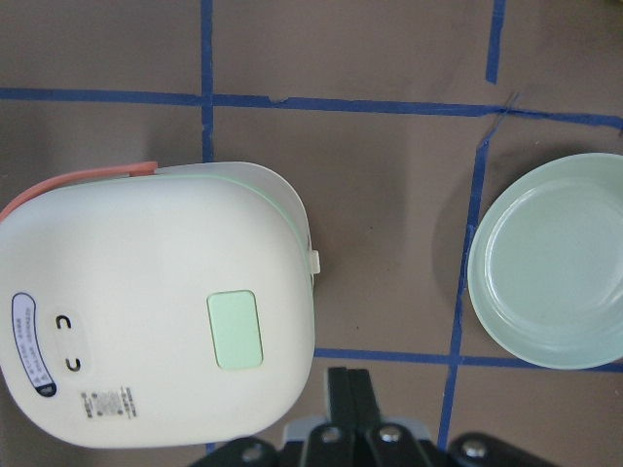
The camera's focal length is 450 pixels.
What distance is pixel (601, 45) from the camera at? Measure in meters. The depth is 0.378 m.
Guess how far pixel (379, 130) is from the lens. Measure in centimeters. Roughly 40.0 cm.
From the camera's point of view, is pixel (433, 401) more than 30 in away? No.
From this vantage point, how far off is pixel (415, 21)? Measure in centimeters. It's about 37.9 cm away.
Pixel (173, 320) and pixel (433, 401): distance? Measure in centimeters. 32.1 cm or so.
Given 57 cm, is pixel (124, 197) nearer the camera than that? Yes.
